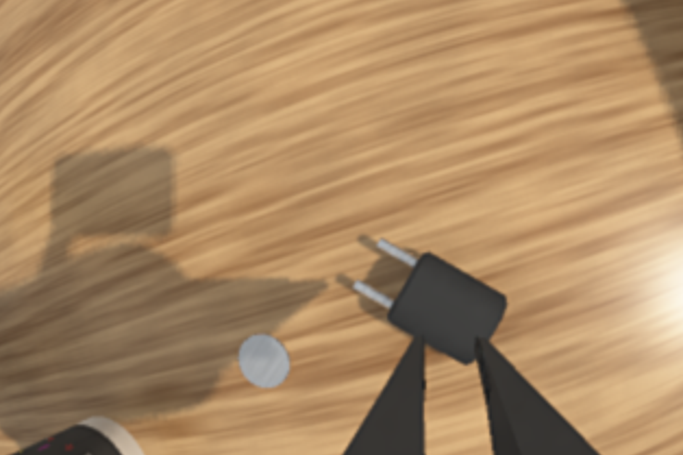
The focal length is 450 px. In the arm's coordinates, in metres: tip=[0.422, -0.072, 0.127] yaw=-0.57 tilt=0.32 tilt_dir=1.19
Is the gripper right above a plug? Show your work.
Plug: at (440, 303)
Going straight down, the gripper lands at: (446, 312)
Gap right in the picture ≈ -0.002 m
Gap up in the picture ≈ 0.003 m
Picture right, in the arm's axes = (cos(yaw), sin(yaw)) = (cos(-0.57), sin(-0.57)) = (0.842, -0.540)
Picture up, in the arm's axes = (-sin(yaw), cos(yaw)) = (0.540, 0.842)
Move = gap right × picture right + gap up × picture up = -0.002 × (0.842, -0.540) + 0.003 × (0.540, 0.842) = (0.000, 0.004) m
Target = tip + move = (0.422, -0.072) + (0.000, 0.004) = (0.422, -0.068) m
Distance to move = √(0.000² + 0.004²) = 0.004 m
Lined up (within 0.02 m)? 0.004 < 0.02, so yes
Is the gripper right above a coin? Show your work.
Coin: at (264, 360)
Going straight down, the gripper lands at: (446, 312)
Gap right in the picture ≈ -0.079 m
Gap up in the picture ≈ -0.029 m
Picture right, in the arm's axes = (cos(yaw), sin(yaw)) = (cos(-0.57), sin(-0.57)) = (0.842, -0.540)
Picture up, in the arm's axes = (-sin(yaw), cos(yaw)) = (0.540, 0.842)
Move = gap right × picture right + gap up × picture up = -0.079 × (0.842, -0.540) + (-0.029) × (0.540, 0.842) = (-0.082, 0.018) m
Target = tip + move = (0.422, -0.072) + (-0.082, 0.018) = (0.340, -0.054) m
Distance to move = √((-0.082)² + 0.018²) = 0.084 m
Lined up (within 0.02 m)? 0.084 ≥ 0.02, so no
